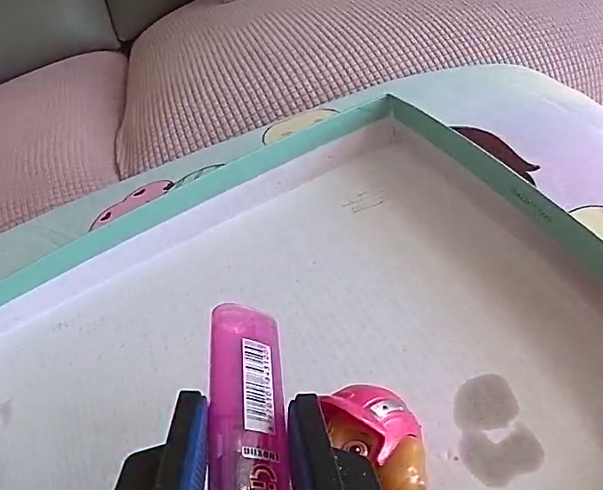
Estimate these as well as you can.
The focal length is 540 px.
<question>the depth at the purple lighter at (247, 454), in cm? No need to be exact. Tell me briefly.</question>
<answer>From the viewpoint of this photo, the purple lighter at (247, 454) is 11 cm away.</answer>
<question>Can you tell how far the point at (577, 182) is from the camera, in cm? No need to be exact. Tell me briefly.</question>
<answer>Seen from the camera, the point at (577, 182) lies at a depth of 25 cm.</answer>
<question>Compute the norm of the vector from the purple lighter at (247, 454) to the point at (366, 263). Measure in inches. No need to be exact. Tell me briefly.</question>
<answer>The distance of the purple lighter at (247, 454) from the point at (366, 263) is about 6 in.</answer>
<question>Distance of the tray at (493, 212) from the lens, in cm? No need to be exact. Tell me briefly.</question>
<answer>The z-distance from the camera to the tray at (493, 212) is 24 cm.</answer>
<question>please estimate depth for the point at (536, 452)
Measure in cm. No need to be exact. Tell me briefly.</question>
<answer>Looking through the camera, the point at (536, 452) is about 16 cm away.</answer>
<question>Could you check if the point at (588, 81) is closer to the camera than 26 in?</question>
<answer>Yes.</answer>
